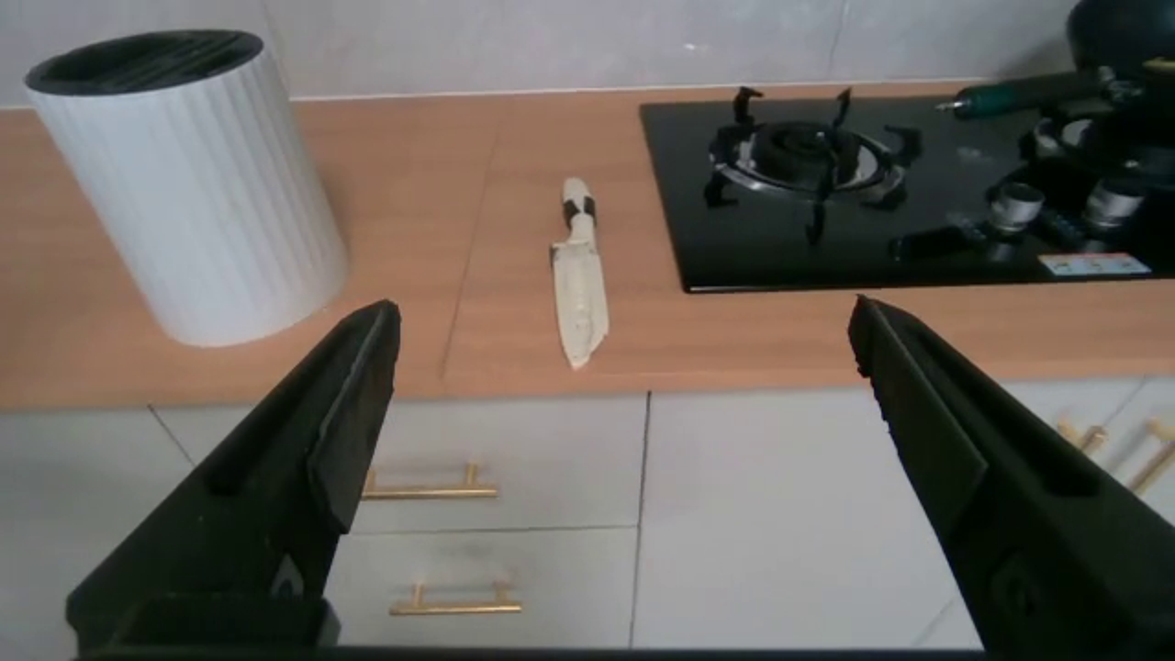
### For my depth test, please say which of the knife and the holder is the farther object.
the knife

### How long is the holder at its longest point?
9.0 inches

